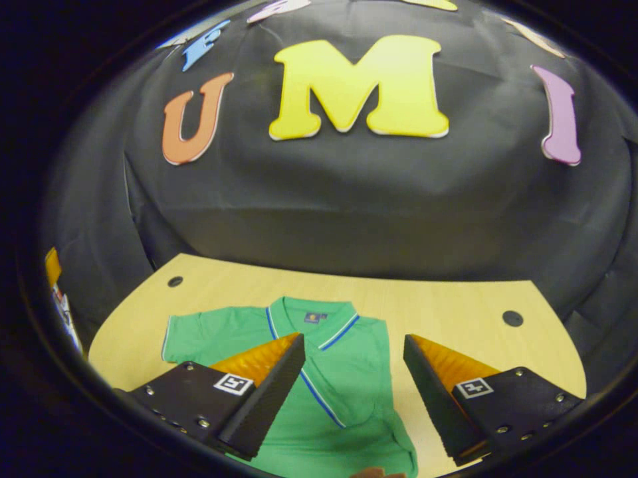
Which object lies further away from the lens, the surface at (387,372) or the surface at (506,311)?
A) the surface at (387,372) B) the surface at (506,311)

B) the surface at (506,311)

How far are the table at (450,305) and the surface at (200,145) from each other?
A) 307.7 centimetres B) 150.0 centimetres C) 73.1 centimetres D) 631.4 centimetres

C) 73.1 centimetres

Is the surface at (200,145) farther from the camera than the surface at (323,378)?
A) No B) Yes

B) Yes

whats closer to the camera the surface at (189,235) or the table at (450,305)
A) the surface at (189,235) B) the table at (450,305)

B) the table at (450,305)

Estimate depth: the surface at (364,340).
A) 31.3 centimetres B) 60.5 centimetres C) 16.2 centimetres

A) 31.3 centimetres

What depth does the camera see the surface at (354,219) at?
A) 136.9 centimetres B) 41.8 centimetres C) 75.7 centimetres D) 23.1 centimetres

B) 41.8 centimetres

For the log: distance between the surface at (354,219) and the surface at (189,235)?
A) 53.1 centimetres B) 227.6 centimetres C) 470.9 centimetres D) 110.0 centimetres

A) 53.1 centimetres

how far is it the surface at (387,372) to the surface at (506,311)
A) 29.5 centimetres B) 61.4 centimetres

A) 29.5 centimetres

